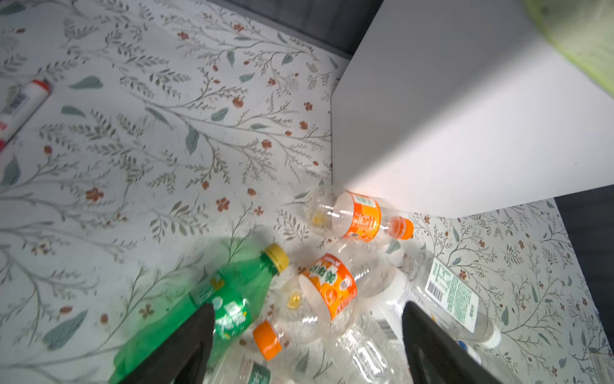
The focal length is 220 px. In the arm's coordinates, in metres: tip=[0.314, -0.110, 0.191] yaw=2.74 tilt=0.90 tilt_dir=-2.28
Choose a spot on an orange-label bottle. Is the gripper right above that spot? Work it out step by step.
Orange-label bottle: pixel (329, 275)
Going straight down, the gripper lands at: (257, 300)
Gap right in the picture ~ 0.075 m
Gap up in the picture ~ 0.021 m
Picture right, in the arm's axes = (cos(yaw), sin(yaw)) = (cos(2.74), sin(2.74)) = (-0.920, 0.391)
Picture up, in the arm's axes = (-sin(yaw), cos(yaw)) = (-0.391, -0.920)
Move = gap right * picture right + gap up * picture up = 0.075 * (-0.920, 0.391) + 0.021 * (-0.391, -0.920) = (-0.077, 0.010) m
Target = tip + move = (0.314, -0.110) + (-0.077, 0.010) = (0.237, -0.100) m
Length of the move = sqrt((-0.077)**2 + 0.010**2) = 0.078 m
Lined up (within 0.02 m)? 0.078 >= 0.02, so no
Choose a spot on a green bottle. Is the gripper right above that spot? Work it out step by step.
Green bottle: pixel (235, 290)
Going straight down, the gripper lands at: (257, 300)
Gap right in the picture ~ -0.021 m
Gap up in the picture ~ 0.009 m
Picture right, in the arm's axes = (cos(yaw), sin(yaw)) = (cos(2.74), sin(2.74)) = (-0.920, 0.391)
Picture up, in the arm's axes = (-sin(yaw), cos(yaw)) = (-0.391, -0.920)
Move = gap right * picture right + gap up * picture up = -0.021 * (-0.920, 0.391) + 0.009 * (-0.391, -0.920) = (0.016, -0.016) m
Target = tip + move = (0.314, -0.110) + (0.016, -0.016) = (0.330, -0.126) m
Length of the move = sqrt(0.016**2 + (-0.016)**2) = 0.023 m
Lined up (within 0.02 m)? 0.023 >= 0.02, so no
